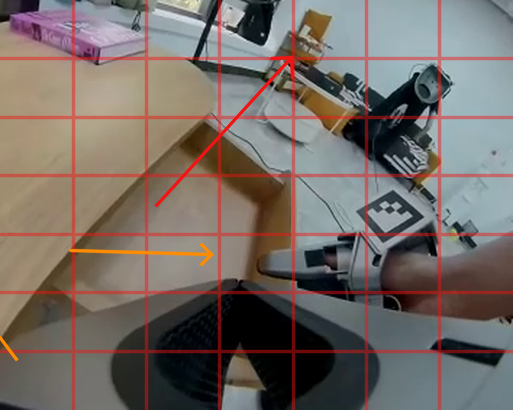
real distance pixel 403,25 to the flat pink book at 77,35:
3.57 m
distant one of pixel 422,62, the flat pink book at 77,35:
pixel 422,62
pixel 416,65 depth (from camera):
2.21 m
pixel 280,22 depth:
1.93 m
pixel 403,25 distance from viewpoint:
2.04 m
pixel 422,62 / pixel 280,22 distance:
1.98 m
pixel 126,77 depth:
0.26 m
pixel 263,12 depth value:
1.68 m
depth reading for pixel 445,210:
2.44 m
